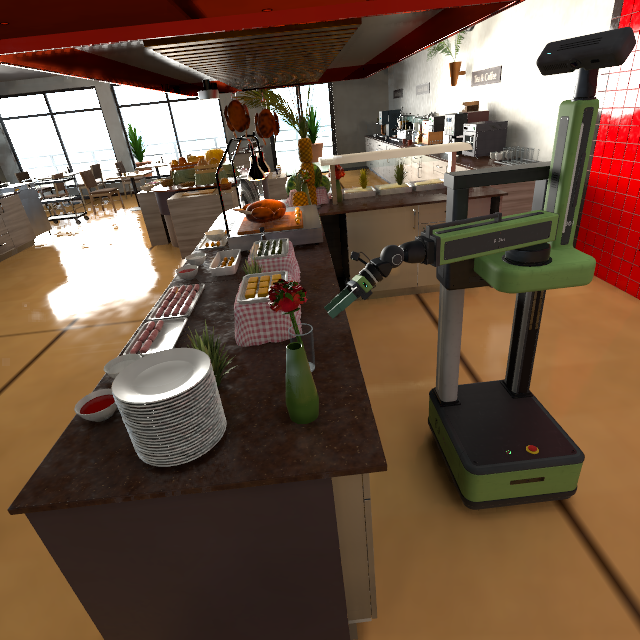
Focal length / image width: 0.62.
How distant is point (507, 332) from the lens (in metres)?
3.008

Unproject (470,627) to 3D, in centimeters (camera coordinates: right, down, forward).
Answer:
(50.3, 102.8, 136.4)

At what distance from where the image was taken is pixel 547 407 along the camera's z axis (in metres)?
2.264

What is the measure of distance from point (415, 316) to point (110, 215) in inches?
315.16

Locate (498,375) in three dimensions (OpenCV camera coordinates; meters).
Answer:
(1.121, 0.349, 2.562)

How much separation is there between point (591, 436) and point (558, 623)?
3.271ft

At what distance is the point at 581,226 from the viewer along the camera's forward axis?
12.583ft

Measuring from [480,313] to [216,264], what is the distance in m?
2.153

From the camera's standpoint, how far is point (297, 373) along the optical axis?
39.97 inches

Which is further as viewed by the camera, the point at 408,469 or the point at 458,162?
the point at 458,162

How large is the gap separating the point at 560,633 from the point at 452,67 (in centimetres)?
663.2

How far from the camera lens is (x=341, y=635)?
1.274 m

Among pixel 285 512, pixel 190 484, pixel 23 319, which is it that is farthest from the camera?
pixel 23 319

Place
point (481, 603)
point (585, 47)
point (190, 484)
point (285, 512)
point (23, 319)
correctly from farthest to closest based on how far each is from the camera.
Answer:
1. point (23, 319)
2. point (481, 603)
3. point (585, 47)
4. point (285, 512)
5. point (190, 484)

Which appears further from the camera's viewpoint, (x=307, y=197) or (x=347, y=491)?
(x=307, y=197)

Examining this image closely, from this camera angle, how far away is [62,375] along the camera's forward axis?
3069mm

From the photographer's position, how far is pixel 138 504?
3.158 feet

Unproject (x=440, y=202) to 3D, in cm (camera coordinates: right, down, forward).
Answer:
(97.2, -94.8, 328.9)

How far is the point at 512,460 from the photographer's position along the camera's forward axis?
1626 mm

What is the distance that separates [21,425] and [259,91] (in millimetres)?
2660

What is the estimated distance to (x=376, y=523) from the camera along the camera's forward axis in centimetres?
173.6

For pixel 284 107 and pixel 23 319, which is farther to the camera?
pixel 23 319

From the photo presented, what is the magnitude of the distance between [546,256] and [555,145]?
399 millimetres
